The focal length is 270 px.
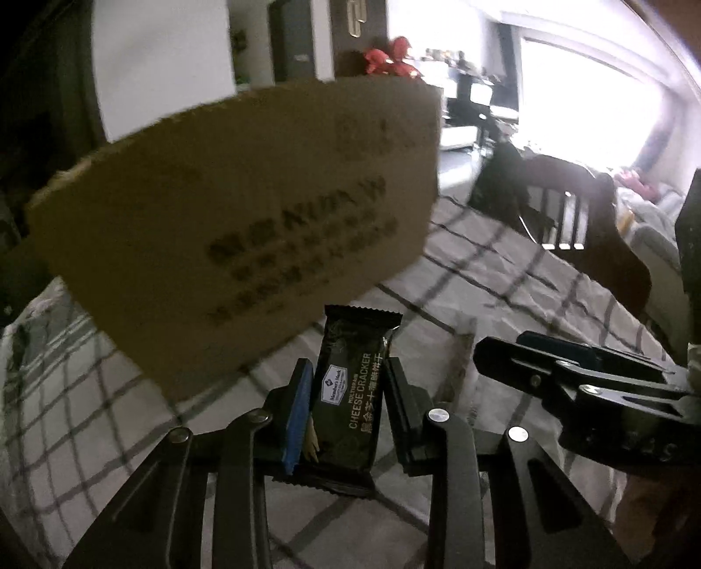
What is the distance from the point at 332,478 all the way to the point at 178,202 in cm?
12.0

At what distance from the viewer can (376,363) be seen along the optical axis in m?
0.117

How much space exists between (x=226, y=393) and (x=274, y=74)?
3.536 metres

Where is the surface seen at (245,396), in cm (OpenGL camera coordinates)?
(-6.4, -6.2, -15.2)

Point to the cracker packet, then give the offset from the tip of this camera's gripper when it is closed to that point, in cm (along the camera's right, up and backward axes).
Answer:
[350,394], offset (0.2, -0.6, 2.2)

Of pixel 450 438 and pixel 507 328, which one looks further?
pixel 507 328

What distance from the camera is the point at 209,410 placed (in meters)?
0.144

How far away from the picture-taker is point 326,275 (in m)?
0.163

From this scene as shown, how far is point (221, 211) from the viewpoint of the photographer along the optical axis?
96 mm

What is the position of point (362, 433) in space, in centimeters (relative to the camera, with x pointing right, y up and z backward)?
(0.6, -5.4, -9.7)

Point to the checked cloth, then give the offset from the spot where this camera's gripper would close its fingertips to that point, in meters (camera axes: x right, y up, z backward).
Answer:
[504, 297], offset (0.130, 0.035, -0.066)

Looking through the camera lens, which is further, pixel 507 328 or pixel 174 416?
pixel 507 328

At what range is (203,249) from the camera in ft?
0.329

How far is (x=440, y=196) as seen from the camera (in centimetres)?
31.5

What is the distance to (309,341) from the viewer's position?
18.0 cm

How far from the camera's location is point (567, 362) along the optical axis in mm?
80

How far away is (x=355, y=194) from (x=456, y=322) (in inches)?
4.55

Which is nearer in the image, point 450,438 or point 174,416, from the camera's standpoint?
point 450,438

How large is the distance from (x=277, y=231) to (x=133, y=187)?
2.73 inches

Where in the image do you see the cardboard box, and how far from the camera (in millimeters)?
(245, 227), 108 millimeters
